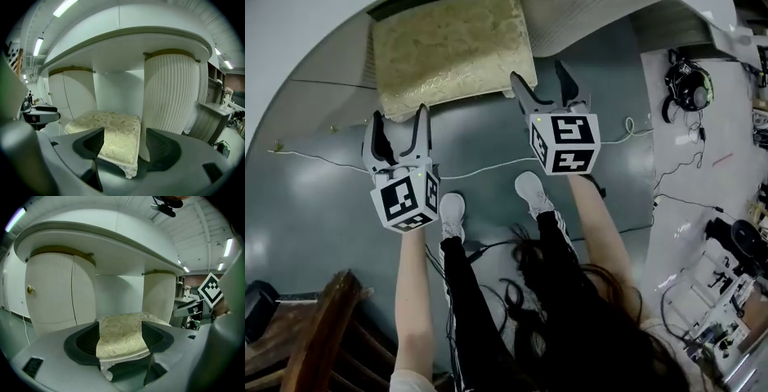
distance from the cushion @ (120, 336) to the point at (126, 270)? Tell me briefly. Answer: 452mm or so.
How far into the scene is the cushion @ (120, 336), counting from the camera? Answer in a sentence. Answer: It's about 176mm away.
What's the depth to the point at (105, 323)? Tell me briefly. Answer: Close to 252mm.
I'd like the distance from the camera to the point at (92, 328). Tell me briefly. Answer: Around 67mm.
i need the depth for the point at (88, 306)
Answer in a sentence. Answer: The depth is 241mm.
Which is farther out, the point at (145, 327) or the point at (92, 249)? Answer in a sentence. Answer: The point at (92, 249) is further.
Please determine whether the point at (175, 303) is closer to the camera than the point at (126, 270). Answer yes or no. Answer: no
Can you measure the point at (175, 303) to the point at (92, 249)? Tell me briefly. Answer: About 1329mm apart.
